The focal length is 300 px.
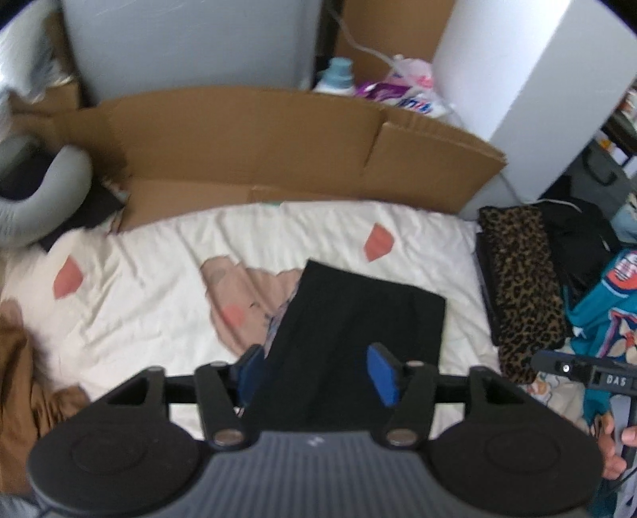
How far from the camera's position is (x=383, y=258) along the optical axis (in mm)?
490

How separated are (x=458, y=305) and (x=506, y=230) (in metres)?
0.17

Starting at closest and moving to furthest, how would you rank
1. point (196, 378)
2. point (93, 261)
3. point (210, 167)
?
1. point (196, 378)
2. point (93, 261)
3. point (210, 167)

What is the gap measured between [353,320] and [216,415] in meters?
0.36

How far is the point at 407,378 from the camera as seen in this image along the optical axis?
92 mm

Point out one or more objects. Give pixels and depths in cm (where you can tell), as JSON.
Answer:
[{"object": "cream bed sheet", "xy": [159, 279], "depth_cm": 40.4}, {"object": "folded leopard-print garment", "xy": [522, 287], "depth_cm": 42.5}, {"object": "folded black garment", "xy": [358, 311], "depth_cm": 42.6}, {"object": "grey neck pillow", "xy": [44, 199]}]

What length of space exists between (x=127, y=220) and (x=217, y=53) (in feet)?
1.18

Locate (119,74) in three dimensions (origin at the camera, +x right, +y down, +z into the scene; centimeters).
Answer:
(-39.9, -41.5, 39.8)

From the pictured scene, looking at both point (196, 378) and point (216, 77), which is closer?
point (196, 378)

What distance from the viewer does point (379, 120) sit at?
0.39 meters

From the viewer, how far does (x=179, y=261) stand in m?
0.42

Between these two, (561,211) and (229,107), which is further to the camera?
(561,211)

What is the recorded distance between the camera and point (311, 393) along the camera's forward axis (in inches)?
14.66

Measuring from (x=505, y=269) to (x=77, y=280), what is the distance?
71.1cm

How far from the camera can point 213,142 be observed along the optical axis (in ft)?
1.46

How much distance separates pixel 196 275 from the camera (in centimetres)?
42.1

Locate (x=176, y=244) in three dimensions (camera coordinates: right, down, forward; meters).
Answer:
(-0.215, -0.050, 0.429)

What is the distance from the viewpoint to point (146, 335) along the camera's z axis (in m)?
0.38
